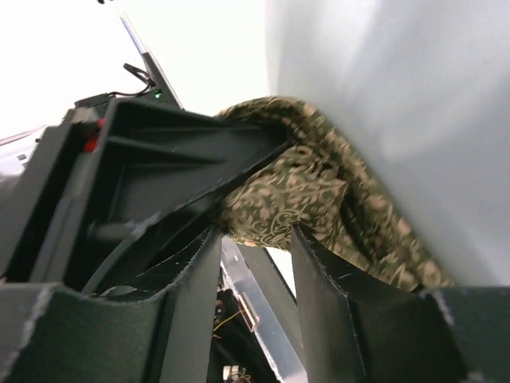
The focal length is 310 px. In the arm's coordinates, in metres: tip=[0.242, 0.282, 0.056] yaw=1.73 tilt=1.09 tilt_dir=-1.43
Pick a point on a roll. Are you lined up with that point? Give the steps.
Roll: pixel (295, 183)
Spot straight below the gripper: (256, 228)
Error right in the picture ≈ 0.003 m
Error up in the picture ≈ 0.025 m
Picture right, in the arm's axes = (cos(yaw), sin(yaw)) = (cos(1.73), sin(1.73)) = (-0.159, 0.987)
Picture up, in the arm's axes = (-sin(yaw), cos(yaw)) = (-0.987, -0.159)
Move = error right × picture right + error up × picture up = 0.003 × (-0.159, 0.987) + 0.025 × (-0.987, -0.159) = (-0.025, -0.001) m
Target = tip + move = (0.242, 0.282) + (-0.025, -0.001) = (0.217, 0.281) m
Length of the move = √((-0.025)² + (-0.001)²) = 0.025 m
Lined up (within 0.02 m)? 0.025 ≥ 0.02, so no
